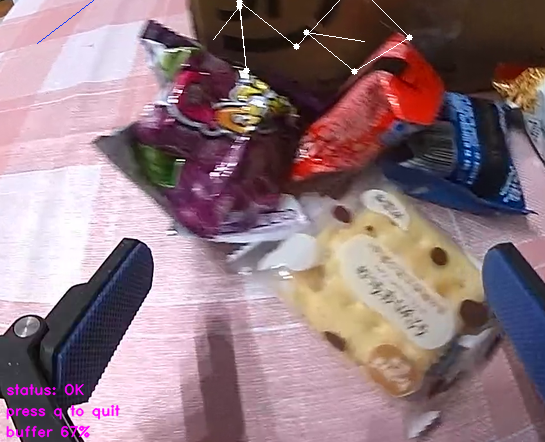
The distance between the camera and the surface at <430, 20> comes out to 18 cm.
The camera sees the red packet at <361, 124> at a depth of 16 cm.
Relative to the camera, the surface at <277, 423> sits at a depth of 15 cm.
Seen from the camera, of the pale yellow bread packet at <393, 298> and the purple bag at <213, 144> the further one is the purple bag.
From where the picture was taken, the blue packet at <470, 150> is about 16 cm away.
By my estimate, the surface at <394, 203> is 16 cm from the camera.
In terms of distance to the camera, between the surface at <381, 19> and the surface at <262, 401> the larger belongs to the surface at <381, 19>.
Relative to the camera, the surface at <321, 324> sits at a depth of 15 cm.
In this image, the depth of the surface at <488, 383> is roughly 14 cm.
